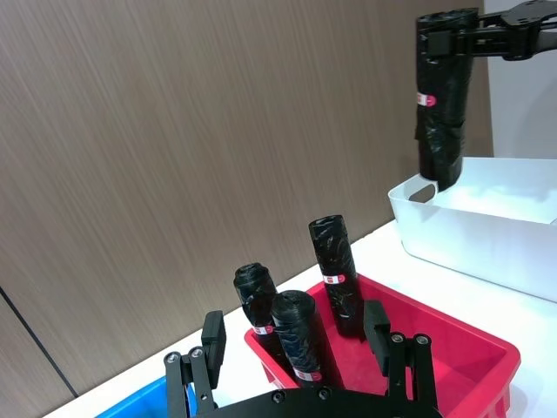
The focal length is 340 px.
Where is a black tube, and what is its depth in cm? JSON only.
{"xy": [327, 231], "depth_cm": 42.2}
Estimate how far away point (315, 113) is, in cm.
61.0
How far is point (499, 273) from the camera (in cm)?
45.7
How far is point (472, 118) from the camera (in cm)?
79.8
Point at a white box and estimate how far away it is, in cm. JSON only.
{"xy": [486, 228], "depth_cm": 43.8}
